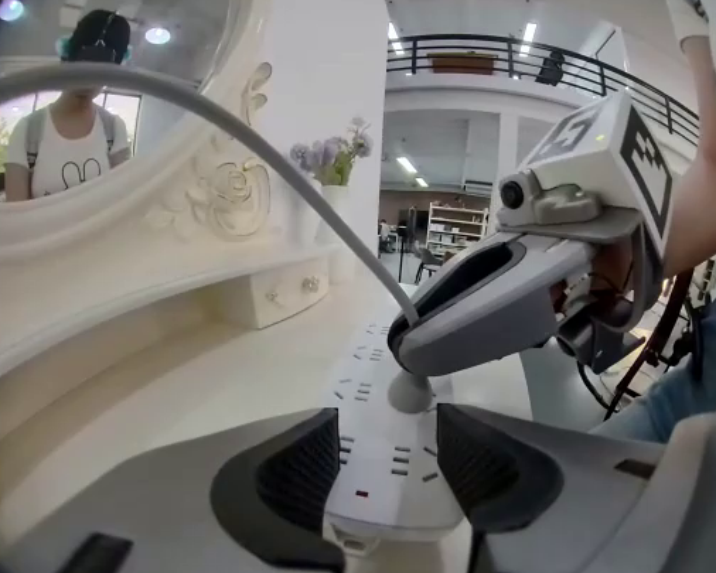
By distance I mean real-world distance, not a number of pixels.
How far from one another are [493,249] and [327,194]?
1.259 feet

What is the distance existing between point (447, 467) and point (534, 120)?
3.44 m

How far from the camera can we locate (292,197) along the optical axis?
0.45 metres

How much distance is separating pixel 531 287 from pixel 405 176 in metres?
4.91

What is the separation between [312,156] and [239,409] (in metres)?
0.44

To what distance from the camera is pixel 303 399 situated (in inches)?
6.06

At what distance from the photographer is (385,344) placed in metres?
0.22

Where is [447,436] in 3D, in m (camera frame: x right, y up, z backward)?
(0.038, -0.067, -0.076)

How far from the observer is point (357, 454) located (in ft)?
0.33

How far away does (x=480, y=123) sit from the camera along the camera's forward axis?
2286 mm

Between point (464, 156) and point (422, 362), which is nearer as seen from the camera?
point (422, 362)

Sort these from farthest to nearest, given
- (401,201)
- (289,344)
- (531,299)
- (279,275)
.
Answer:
(401,201) > (279,275) > (289,344) > (531,299)

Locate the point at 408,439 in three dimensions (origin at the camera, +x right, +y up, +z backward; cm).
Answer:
(2.8, -9.3, -10.8)

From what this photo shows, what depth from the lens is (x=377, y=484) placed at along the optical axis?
83mm

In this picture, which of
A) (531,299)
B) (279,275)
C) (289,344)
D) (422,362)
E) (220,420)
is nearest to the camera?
(531,299)

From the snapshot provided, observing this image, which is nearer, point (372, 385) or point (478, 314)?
point (478, 314)

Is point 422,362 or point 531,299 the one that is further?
point 422,362

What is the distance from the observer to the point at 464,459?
0.202ft

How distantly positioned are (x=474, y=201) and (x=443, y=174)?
0.85m

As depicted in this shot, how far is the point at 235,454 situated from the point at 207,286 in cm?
30.7

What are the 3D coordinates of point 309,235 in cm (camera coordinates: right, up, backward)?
(-12.3, 12.8, -52.9)

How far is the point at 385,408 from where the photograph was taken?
136mm

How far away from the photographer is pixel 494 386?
148 mm
